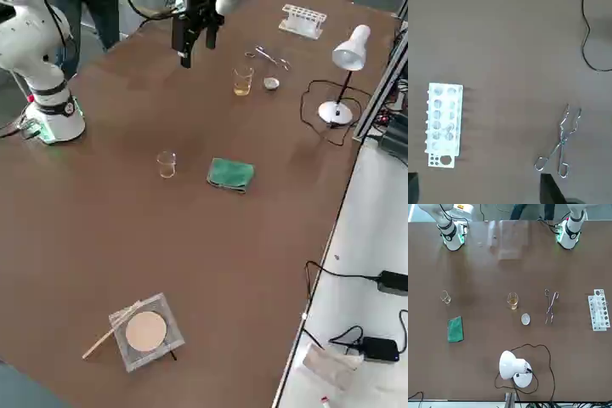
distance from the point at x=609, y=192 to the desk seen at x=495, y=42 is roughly 0.608 m
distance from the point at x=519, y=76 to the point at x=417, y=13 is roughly 0.348 m
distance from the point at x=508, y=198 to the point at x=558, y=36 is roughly 0.531 m
